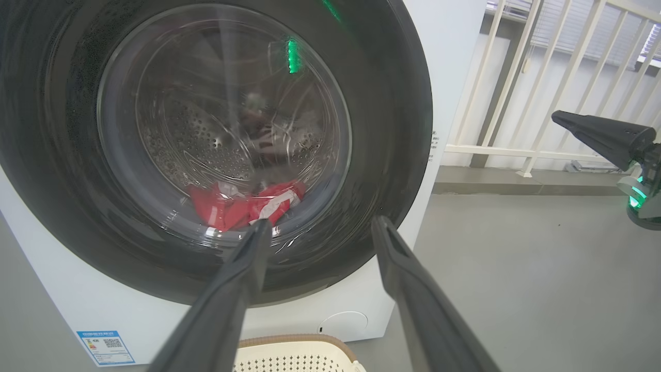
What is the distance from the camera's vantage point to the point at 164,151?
36.9 cm

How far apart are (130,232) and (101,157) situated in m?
0.096

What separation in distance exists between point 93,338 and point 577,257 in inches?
58.37

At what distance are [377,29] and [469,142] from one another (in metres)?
1.557

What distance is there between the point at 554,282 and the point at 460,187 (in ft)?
2.108

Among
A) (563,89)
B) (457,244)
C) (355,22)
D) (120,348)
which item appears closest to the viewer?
(355,22)

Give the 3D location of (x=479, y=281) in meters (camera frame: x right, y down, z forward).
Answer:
(0.473, 0.266, 0.794)

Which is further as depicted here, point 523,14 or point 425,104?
point 523,14

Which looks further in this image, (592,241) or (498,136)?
(498,136)

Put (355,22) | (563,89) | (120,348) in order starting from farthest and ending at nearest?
(563,89) > (120,348) > (355,22)

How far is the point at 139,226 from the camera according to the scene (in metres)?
0.318

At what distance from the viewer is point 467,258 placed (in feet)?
2.931

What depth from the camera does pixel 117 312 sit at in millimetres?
383

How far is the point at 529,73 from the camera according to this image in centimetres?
136.7

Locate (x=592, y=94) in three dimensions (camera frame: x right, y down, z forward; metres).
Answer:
(1.546, -0.615, 1.411)

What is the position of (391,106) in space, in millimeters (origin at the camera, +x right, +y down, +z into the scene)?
(68, -103, 283)

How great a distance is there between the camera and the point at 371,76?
26.6cm

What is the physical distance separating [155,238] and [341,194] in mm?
255

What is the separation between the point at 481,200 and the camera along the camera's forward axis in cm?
133.7

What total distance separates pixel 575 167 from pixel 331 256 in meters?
2.216

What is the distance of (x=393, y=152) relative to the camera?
31.1cm

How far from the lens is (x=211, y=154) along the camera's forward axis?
393mm

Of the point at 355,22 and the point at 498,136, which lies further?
the point at 498,136
